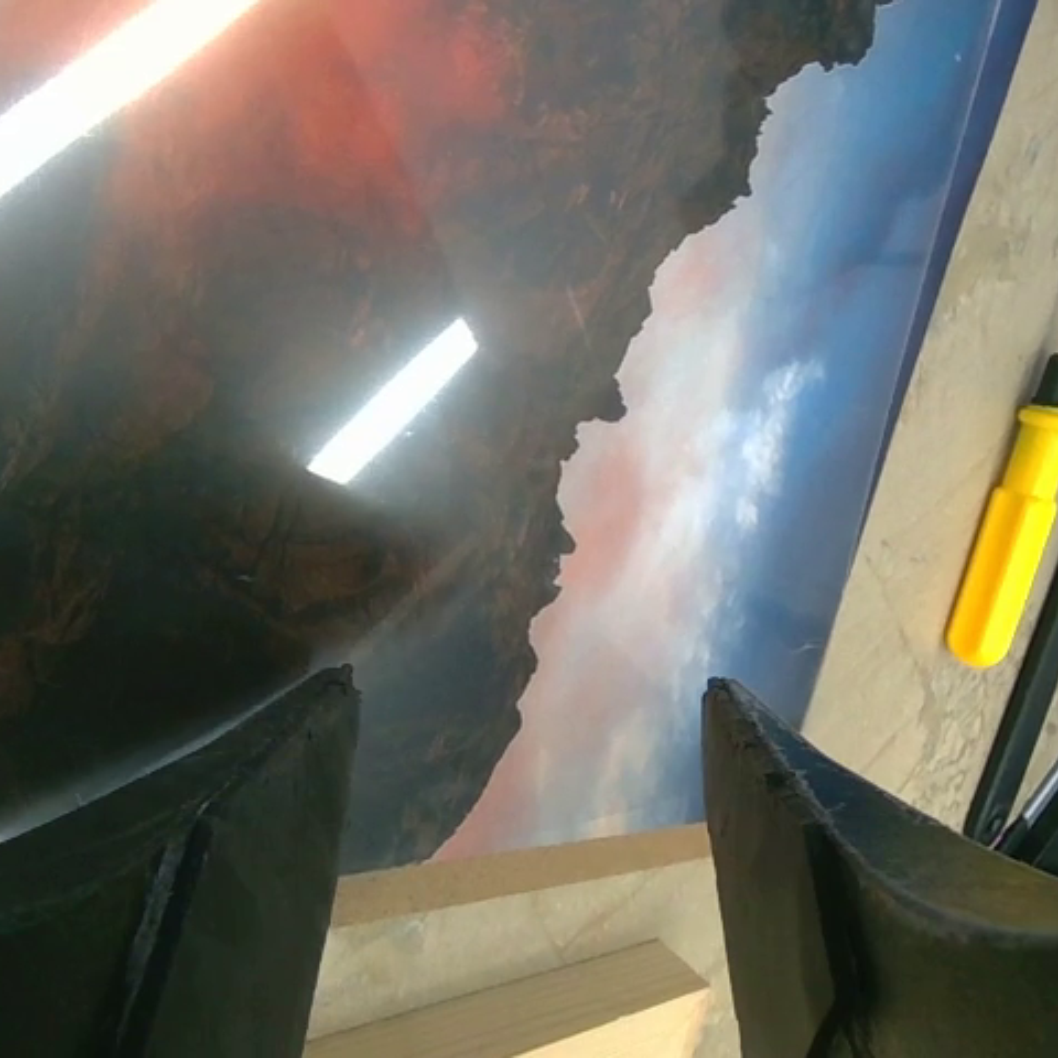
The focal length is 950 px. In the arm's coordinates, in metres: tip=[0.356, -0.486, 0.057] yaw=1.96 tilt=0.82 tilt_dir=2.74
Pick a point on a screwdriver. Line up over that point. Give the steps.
Screwdriver: pixel (1023, 501)
Where the gripper would land: (432, 630)
Error right in the picture ≈ 0.199 m
Error up in the picture ≈ -0.006 m (measured parallel to the ground, though from here the point appears above the landing spot)
Picture right, in the arm's axes = (cos(yaw), sin(yaw)) = (cos(1.96), sin(1.96)) = (-0.379, 0.925)
Picture up, in the arm's axes = (-sin(yaw), cos(yaw)) = (-0.925, -0.379)
Move = error right × picture right + error up × picture up = 0.199 × (-0.379, 0.925) + (-0.006) × (-0.925, -0.379) = (-0.070, 0.186) m
Goal = tip + move = (0.356, -0.486) + (-0.070, 0.186) = (0.286, -0.300) m
Length of the move = √((-0.070)² + 0.186²) = 0.199 m
Already lined up (within 0.02 m)? 0.199 ≥ 0.02, so no
